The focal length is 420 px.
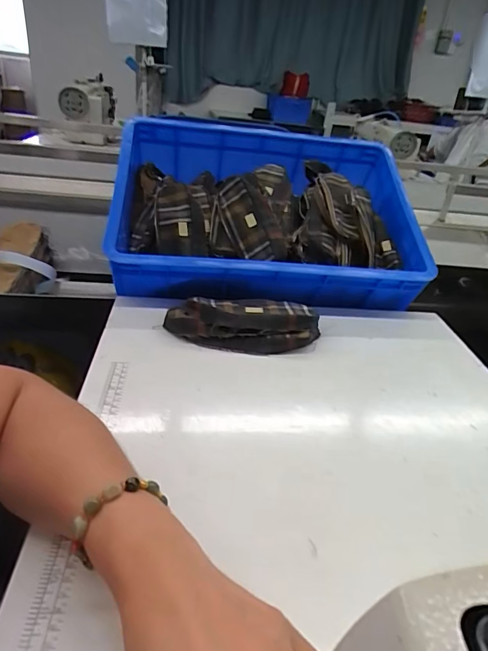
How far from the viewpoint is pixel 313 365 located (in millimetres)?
556

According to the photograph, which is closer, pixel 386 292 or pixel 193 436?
pixel 193 436

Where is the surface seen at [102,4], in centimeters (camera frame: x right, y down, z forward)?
(-50.5, -115.0, 149.8)

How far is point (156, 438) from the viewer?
576 millimetres

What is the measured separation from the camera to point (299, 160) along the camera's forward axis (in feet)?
2.729

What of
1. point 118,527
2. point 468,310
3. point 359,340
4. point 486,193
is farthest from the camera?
point 468,310

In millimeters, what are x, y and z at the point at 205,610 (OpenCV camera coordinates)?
(-20, 150, 220)

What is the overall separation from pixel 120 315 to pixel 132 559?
1.336ft

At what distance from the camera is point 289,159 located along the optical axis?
83.3 centimetres

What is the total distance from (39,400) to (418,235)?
622 millimetres

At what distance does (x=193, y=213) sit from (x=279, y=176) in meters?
0.182

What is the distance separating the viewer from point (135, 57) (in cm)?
152.8

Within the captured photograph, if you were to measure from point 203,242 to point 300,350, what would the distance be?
251 millimetres

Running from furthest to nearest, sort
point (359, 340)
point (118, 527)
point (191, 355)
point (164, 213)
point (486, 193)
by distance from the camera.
point (486, 193) > point (164, 213) > point (359, 340) > point (191, 355) > point (118, 527)

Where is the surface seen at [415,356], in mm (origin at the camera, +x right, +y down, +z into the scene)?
(247, 45, 604)

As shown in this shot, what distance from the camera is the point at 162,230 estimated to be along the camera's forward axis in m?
0.695

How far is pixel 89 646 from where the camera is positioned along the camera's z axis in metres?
0.266

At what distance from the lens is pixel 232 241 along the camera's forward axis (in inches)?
27.61

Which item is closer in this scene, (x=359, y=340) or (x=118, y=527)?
(x=118, y=527)

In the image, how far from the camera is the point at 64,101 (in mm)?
1536

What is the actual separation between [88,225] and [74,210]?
0.062 m

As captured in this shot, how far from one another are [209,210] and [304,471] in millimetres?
445

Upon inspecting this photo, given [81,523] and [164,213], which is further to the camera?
[164,213]
